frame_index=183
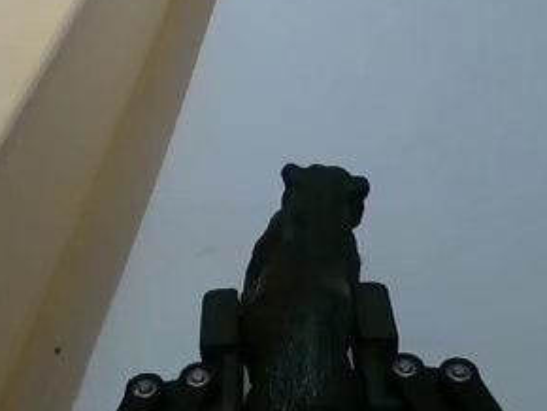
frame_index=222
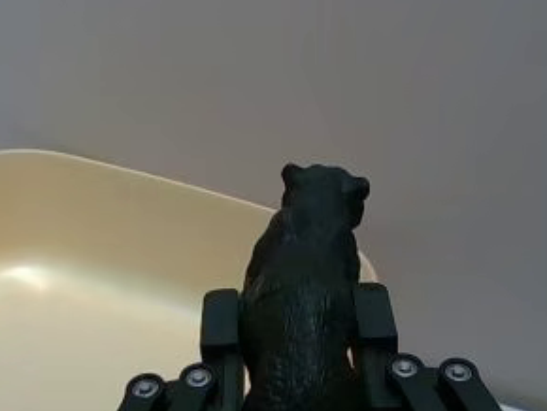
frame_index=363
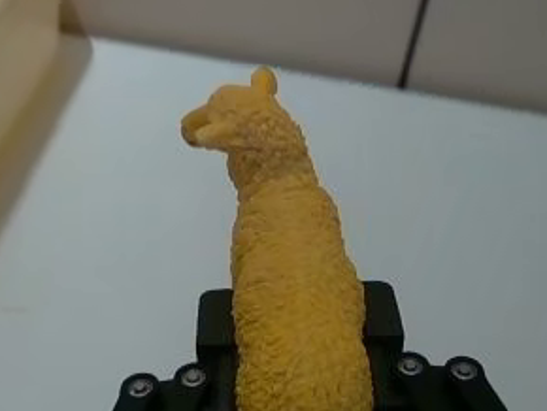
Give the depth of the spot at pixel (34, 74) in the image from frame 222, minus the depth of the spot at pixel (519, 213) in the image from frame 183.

0.169 metres

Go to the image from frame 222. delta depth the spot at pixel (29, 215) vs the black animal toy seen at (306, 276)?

0.277 metres

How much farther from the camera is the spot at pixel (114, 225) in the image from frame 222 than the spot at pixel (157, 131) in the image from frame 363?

0.078 metres

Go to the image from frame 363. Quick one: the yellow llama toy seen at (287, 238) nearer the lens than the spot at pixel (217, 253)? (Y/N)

Y

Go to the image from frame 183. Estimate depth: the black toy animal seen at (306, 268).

0.163 metres

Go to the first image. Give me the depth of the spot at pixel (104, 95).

0.200 metres

